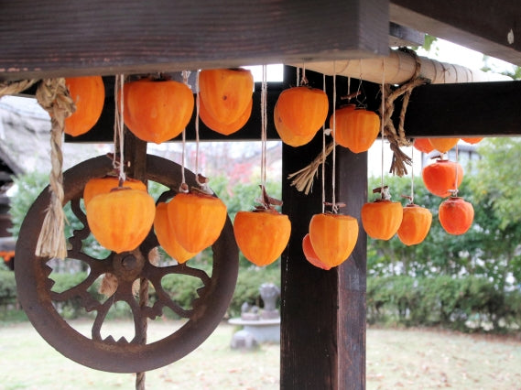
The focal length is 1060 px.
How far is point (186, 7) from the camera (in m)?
1.076
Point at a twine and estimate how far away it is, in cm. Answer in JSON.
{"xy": [55, 210], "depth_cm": 114.9}
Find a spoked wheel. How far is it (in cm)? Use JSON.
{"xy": [124, 276], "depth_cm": 154.2}
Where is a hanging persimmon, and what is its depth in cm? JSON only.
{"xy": [157, 108], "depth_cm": 121.6}
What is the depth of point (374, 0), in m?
1.054
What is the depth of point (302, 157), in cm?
165.9
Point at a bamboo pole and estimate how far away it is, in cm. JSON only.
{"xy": [401, 69], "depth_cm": 160.8}
